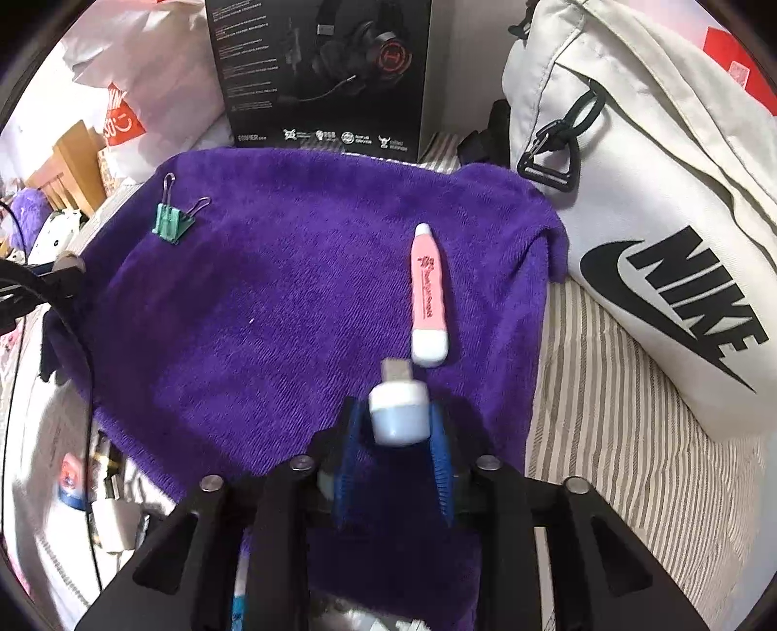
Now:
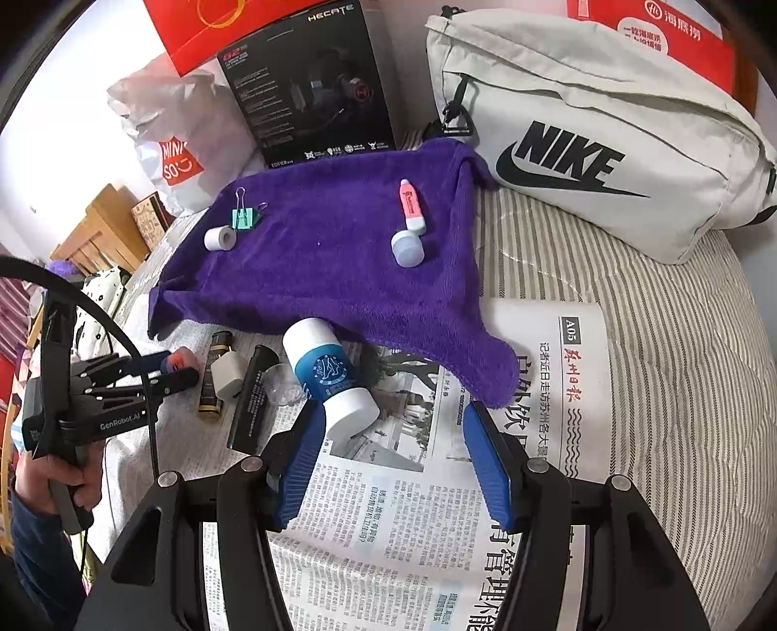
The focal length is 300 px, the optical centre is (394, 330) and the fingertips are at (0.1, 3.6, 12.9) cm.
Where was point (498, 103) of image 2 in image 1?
[637, 162]
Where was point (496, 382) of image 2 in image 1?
out of view
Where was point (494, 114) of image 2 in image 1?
[628, 178]
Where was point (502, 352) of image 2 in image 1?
out of view
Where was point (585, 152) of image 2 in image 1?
[730, 311]
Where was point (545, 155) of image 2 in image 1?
[673, 283]
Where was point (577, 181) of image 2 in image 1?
[693, 338]
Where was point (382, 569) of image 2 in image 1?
out of view
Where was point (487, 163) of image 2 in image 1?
[570, 244]
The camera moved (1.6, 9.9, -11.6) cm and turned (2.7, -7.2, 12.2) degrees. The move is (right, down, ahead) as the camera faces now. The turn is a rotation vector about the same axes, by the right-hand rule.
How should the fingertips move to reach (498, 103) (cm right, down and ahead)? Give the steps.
Match in image 1: (637, 162)
Lens distortion: too large to triangulate
Depth by eye ≈ 19.3 cm
Right of the camera ≈ 8.9 cm
Down from the camera ≈ -19.7 cm
Offset = (right, down, depth) - fingertips = (8.9, -19.7, 19.3) - (0.1, 3.6, 12.9) = (8.8, -23.3, 6.4) cm
Would the fingertips close on that exact spot? no
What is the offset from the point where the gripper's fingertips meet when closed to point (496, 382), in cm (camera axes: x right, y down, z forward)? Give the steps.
Match in image 1: out of view, so can't triangulate
Depth by eye ≈ 15.9 cm
Right of the camera ≈ 5.7 cm
Down from the camera ≈ 2.9 cm
Offset = (right, down, depth) - fingertips = (5.7, 2.9, 15.9) - (0.1, 3.6, 12.9) = (5.6, -0.7, 3.0) cm
Would the fingertips close on that exact spot? no
